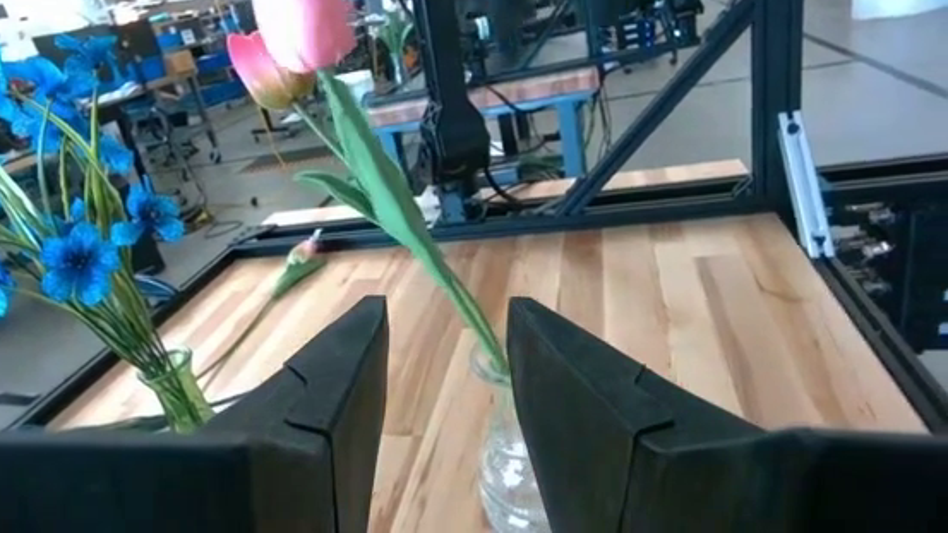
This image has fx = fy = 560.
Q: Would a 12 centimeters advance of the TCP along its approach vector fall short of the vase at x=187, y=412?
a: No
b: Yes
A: b: Yes
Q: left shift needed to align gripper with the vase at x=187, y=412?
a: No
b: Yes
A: b: Yes
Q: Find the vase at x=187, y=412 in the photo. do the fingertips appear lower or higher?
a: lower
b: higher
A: b: higher
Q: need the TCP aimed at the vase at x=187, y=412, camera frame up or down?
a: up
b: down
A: b: down
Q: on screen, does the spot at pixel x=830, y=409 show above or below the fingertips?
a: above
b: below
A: b: below
